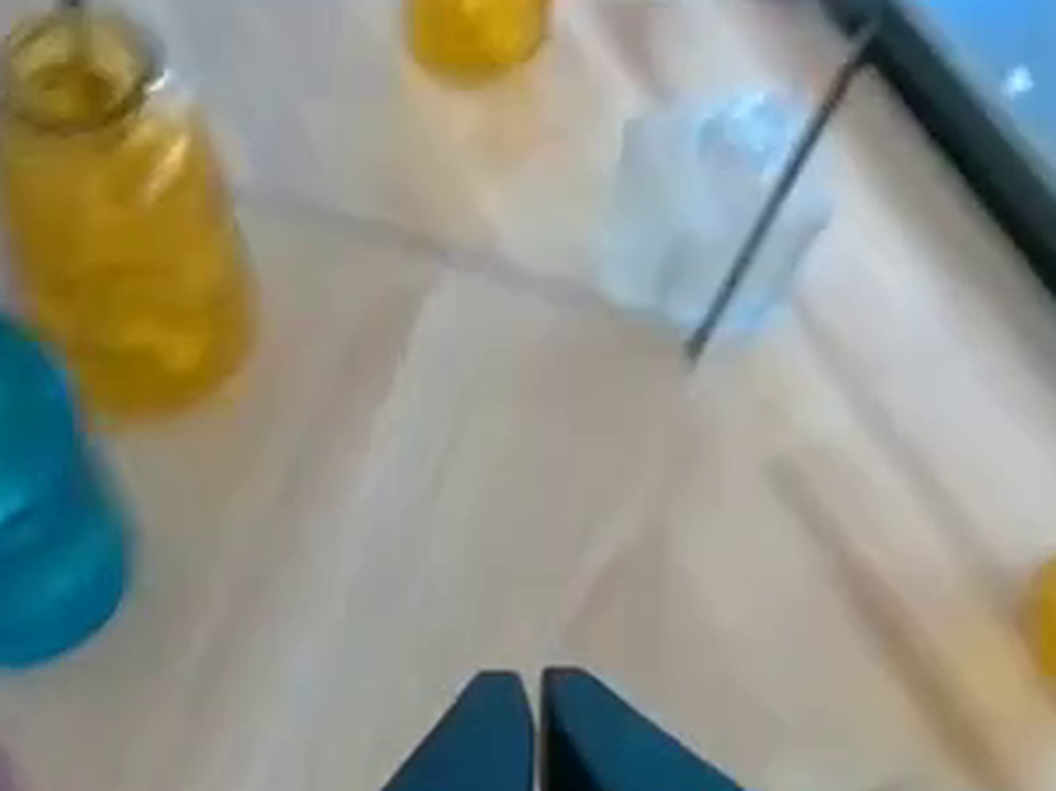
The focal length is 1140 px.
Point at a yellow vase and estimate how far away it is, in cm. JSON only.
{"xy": [116, 221], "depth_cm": 26.6}
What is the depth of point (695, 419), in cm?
40.4
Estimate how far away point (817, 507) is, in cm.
39.4
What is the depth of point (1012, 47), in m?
1.66
